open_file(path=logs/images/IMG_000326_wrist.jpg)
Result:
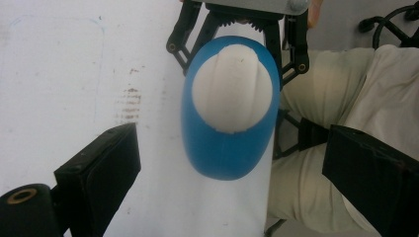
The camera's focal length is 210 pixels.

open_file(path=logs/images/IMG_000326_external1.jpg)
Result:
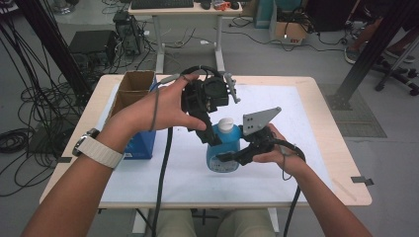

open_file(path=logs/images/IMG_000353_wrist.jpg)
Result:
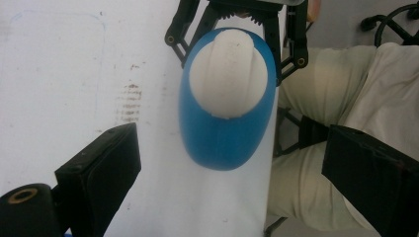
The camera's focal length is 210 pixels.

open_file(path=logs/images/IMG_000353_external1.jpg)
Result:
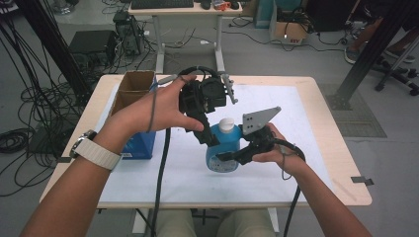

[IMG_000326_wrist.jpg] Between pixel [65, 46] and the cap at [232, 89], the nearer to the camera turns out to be the cap at [232, 89].
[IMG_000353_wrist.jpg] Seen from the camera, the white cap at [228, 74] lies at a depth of 0.089 metres.
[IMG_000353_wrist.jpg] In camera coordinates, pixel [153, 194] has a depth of 0.352 metres.
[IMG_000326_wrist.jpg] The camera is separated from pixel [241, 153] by 0.116 metres.
